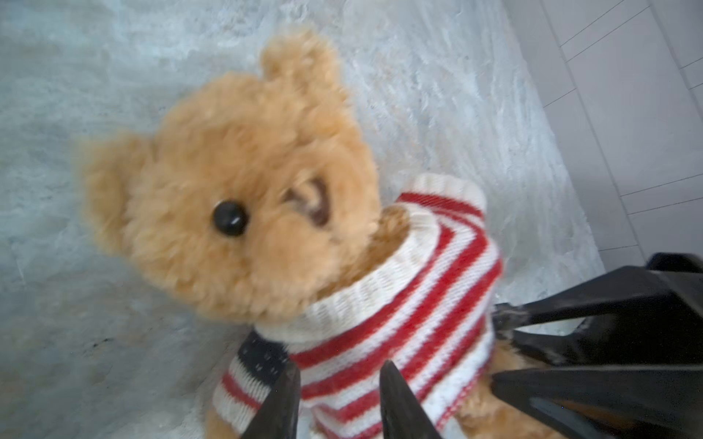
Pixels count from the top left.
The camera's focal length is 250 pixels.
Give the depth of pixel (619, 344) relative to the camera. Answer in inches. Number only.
5
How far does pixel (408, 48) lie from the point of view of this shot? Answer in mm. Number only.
342
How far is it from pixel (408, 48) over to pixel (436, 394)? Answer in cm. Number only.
39
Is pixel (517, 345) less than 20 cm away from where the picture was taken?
Yes
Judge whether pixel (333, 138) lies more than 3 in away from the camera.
Yes
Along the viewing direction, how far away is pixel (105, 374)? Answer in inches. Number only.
5
